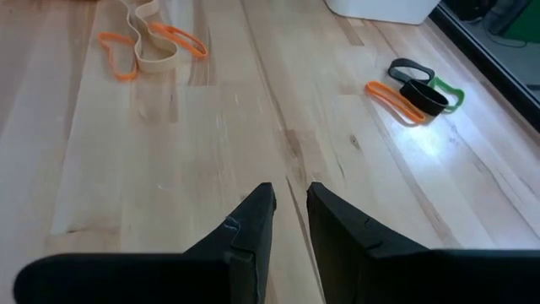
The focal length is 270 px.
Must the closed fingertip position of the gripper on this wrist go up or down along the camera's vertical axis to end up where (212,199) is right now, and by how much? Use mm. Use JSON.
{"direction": "down", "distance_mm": 19}

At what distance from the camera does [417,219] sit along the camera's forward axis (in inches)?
9.52

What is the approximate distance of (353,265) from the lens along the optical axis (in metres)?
0.065

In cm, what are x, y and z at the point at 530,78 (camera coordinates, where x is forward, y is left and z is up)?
(224.3, -217.6, 60.1)

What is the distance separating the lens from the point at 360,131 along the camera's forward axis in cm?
29.2

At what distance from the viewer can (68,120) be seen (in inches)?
9.12

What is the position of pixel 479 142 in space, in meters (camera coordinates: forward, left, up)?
(0.320, -0.251, 0.011)

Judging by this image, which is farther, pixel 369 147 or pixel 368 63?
pixel 368 63

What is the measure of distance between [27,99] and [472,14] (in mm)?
3464

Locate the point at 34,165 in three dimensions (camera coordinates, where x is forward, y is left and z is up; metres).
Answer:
(0.204, 0.176, -0.011)

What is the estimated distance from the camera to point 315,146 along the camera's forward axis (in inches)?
10.55

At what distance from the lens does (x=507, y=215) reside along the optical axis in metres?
0.264

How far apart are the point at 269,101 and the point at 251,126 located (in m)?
0.042

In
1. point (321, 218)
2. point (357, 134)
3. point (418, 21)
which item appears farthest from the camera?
point (418, 21)

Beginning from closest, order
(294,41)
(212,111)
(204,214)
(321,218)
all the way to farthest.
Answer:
(321,218)
(204,214)
(212,111)
(294,41)

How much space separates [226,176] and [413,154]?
0.650ft

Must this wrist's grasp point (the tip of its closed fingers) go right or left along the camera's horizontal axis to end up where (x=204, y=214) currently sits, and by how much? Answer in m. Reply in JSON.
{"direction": "left", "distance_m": 0.059}

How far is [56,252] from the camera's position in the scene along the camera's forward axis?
0.571 feet

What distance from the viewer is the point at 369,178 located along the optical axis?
258 mm

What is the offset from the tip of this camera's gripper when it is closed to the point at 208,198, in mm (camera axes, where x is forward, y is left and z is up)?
(107, 57, -19)

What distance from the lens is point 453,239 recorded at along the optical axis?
9.33 inches

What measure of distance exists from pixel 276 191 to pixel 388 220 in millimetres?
101

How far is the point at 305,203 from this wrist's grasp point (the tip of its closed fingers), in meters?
0.125

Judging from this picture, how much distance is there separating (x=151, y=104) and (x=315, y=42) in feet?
0.772

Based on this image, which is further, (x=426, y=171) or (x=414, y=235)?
(x=426, y=171)

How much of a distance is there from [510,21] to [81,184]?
3.546 m
